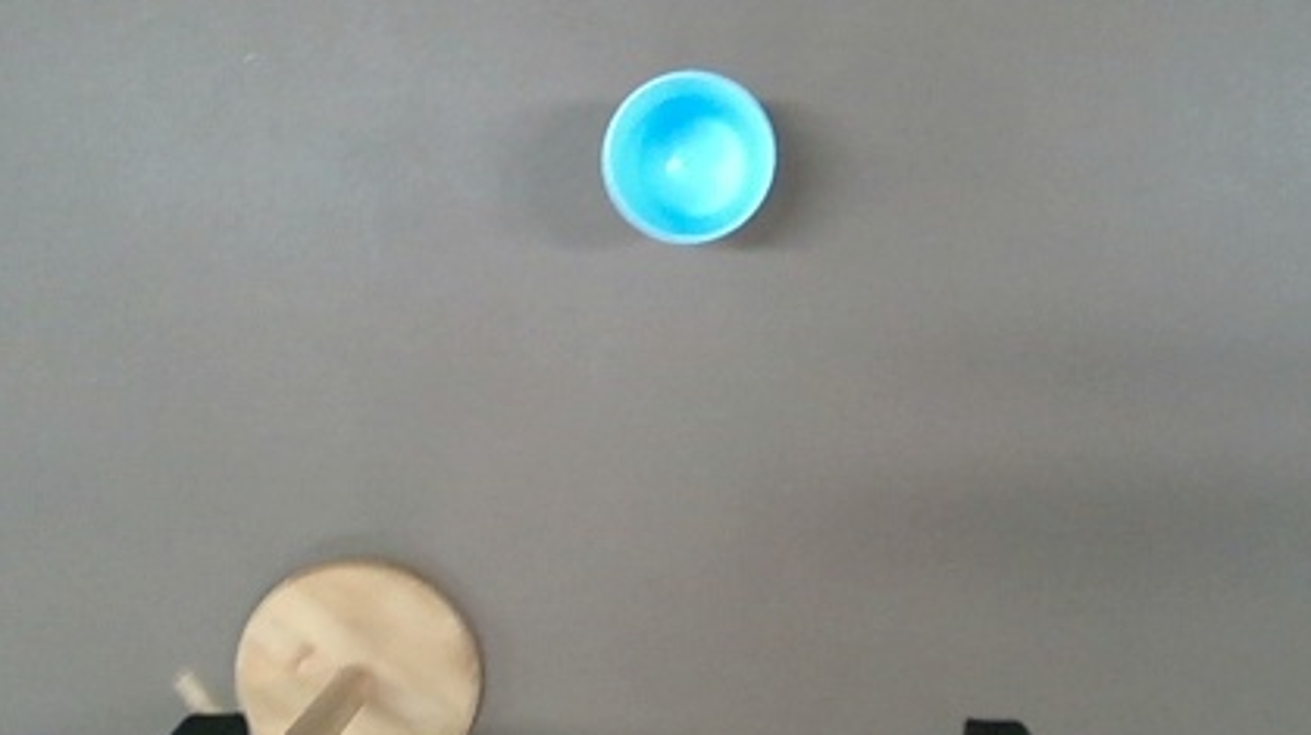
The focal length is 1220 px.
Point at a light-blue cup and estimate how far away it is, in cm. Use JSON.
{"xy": [689, 148], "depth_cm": 59.9}
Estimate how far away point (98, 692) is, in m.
0.671
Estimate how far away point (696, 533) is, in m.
0.648
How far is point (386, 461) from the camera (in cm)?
65.1
